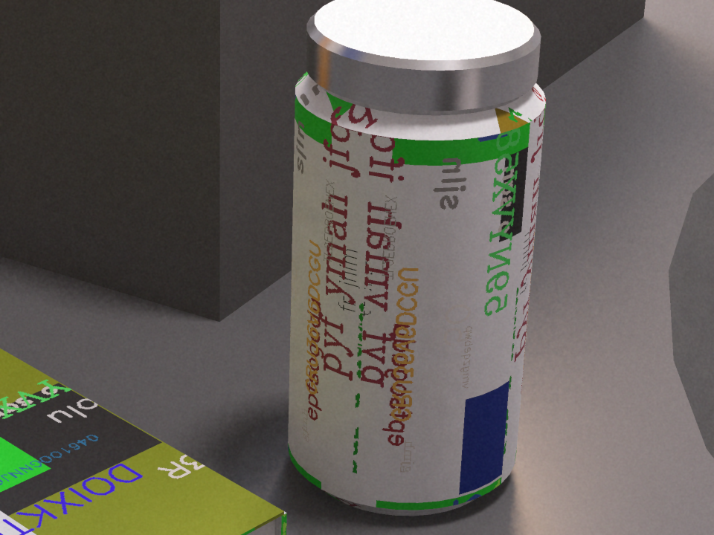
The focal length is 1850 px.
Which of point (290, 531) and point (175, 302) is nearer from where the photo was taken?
point (290, 531)

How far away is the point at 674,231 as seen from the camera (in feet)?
2.347

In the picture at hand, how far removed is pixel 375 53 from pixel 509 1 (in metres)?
0.330

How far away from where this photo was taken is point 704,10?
0.966m

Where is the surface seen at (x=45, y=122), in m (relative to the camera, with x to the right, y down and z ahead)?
(-0.108, -0.050, 0.640)

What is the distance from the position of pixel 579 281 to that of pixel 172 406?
0.558 feet

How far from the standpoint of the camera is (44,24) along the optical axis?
0.624 meters

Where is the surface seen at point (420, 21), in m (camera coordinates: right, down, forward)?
(0.017, -0.066, 0.498)

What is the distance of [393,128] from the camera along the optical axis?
0.476 metres

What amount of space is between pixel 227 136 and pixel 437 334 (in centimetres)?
14.1

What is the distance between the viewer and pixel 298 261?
1.688ft

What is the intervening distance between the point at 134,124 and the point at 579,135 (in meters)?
0.249

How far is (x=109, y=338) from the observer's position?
622 mm

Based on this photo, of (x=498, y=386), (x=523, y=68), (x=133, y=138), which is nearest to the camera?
(x=523, y=68)

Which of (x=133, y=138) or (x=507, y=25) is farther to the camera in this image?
(x=133, y=138)

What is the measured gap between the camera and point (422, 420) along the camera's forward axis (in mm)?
511

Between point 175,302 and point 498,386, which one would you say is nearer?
point 498,386

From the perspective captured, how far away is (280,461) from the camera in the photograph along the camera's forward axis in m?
0.556

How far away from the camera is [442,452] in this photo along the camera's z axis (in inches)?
20.37

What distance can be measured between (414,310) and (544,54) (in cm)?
36.9

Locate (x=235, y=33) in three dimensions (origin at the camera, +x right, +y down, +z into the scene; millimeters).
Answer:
(-39, -76, 598)

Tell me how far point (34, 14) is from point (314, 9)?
96mm

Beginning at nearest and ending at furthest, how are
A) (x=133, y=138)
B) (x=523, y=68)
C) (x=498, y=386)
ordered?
(x=523, y=68) < (x=498, y=386) < (x=133, y=138)
